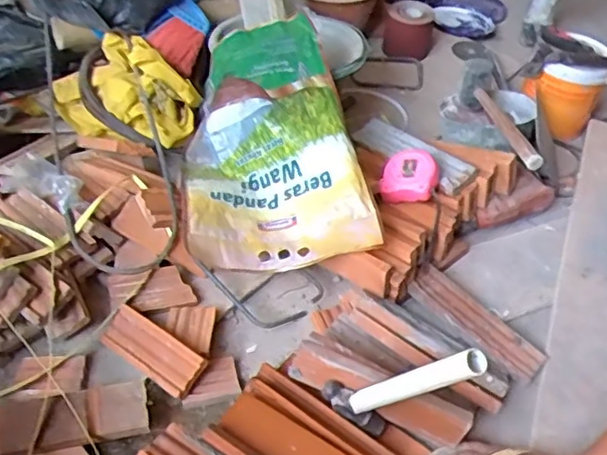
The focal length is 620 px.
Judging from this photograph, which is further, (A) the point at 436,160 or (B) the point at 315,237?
(A) the point at 436,160

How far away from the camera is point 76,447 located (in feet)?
2.386

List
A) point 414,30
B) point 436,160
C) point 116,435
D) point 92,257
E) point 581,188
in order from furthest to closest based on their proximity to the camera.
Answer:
point 414,30
point 581,188
point 436,160
point 92,257
point 116,435

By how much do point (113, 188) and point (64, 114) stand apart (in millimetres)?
234

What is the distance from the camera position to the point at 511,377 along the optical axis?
872mm

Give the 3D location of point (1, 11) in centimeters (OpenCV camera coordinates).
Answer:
(-54.8, -39.2, 112.9)

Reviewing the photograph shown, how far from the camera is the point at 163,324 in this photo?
85.0 centimetres

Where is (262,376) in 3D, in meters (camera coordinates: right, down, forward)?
(-0.052, 0.190, 0.793)

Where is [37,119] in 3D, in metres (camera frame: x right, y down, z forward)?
(-0.486, -0.198, 1.140)

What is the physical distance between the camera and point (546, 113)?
1270mm

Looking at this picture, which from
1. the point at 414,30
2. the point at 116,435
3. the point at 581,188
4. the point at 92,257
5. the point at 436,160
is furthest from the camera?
the point at 414,30

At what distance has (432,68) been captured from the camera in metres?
1.415

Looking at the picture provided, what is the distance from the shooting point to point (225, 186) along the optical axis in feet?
3.146

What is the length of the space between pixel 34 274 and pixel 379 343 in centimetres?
47.1

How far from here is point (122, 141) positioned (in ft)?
3.285

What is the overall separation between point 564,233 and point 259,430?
66.3 centimetres

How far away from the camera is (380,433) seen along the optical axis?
30.44 inches

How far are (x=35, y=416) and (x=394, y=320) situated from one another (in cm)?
47.4

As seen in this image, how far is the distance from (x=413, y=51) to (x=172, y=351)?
110.0cm

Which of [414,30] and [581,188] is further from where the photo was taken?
[414,30]

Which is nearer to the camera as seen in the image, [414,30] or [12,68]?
[12,68]

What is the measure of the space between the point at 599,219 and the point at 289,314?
0.581m

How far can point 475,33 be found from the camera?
1597 mm
